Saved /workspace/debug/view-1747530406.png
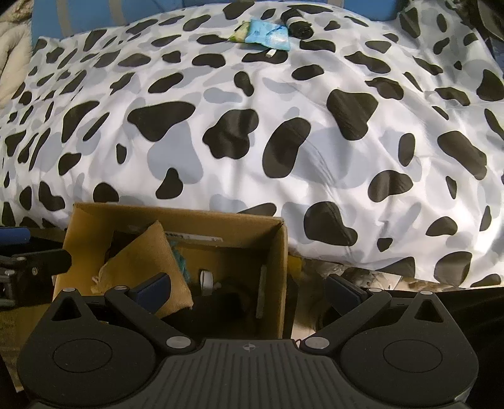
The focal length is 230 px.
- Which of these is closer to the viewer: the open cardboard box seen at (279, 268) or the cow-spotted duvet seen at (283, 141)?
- The open cardboard box.
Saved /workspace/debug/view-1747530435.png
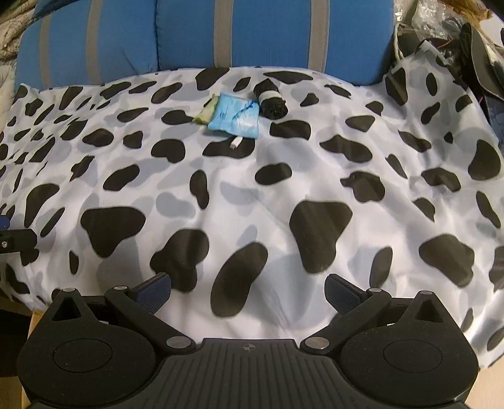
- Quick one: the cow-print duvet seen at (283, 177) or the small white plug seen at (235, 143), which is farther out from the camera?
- The small white plug.
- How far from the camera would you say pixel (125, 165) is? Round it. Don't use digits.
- Thirty-three centimetres.
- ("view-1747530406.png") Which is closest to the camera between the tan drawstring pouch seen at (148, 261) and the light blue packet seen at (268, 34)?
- The tan drawstring pouch.
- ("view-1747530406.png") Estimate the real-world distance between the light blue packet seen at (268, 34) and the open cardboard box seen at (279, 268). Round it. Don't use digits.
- Thirty-nine centimetres.
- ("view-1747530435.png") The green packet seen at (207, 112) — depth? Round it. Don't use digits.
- Thirty-eight centimetres.
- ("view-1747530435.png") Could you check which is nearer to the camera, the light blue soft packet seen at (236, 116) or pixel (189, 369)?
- Pixel (189, 369).
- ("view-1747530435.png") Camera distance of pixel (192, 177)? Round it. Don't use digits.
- Thirty-one centimetres.
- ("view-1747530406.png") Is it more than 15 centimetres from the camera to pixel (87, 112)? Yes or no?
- Yes.
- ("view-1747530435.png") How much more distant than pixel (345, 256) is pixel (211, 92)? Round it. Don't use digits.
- Twenty-two centimetres.
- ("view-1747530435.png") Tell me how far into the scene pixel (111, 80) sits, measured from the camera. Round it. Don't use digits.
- Fifty-one centimetres.
